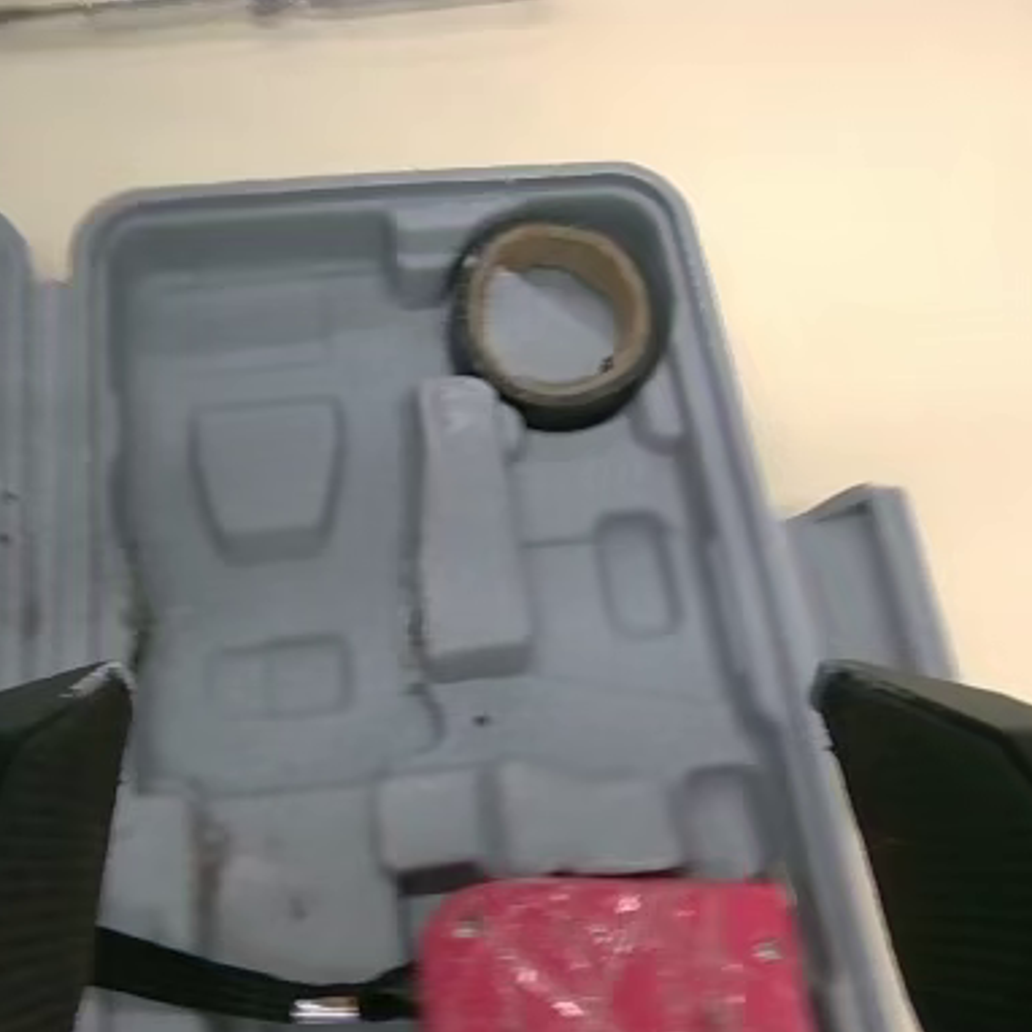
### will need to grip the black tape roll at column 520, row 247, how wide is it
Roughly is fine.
The black tape roll at column 520, row 247: about 4 centimeters.

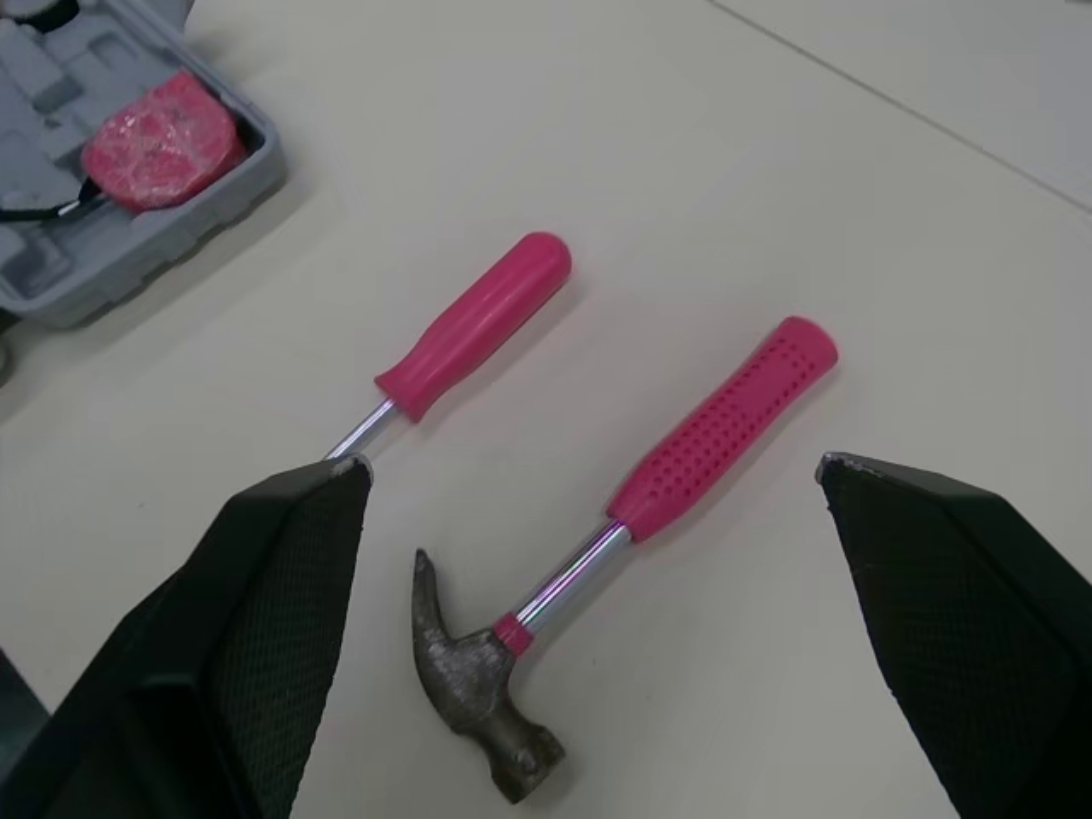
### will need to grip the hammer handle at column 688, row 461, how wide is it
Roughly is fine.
The hammer handle at column 688, row 461: about 2 centimeters.

